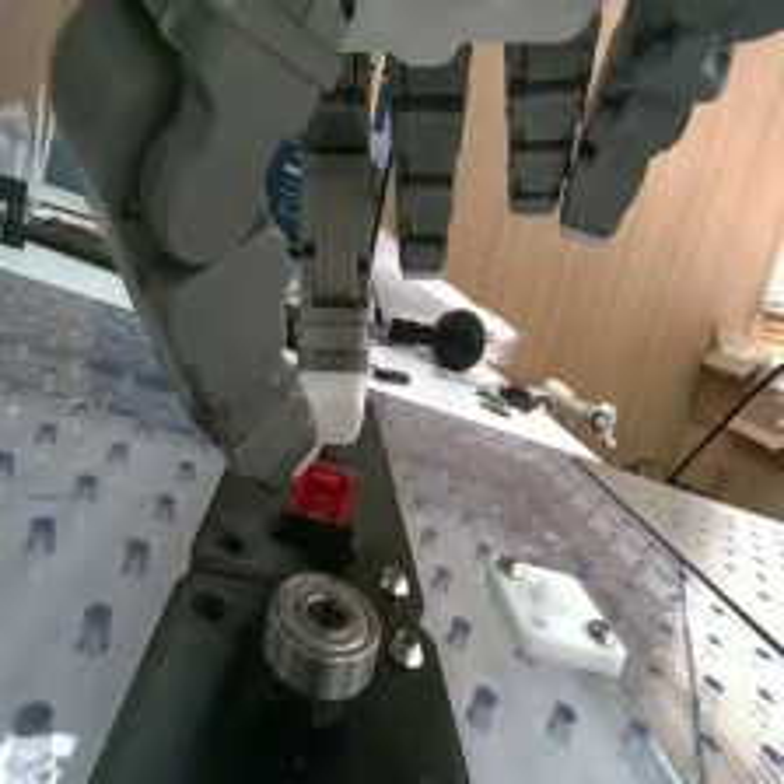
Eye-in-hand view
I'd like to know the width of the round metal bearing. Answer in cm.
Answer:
2.2
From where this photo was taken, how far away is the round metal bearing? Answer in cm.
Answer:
9.4
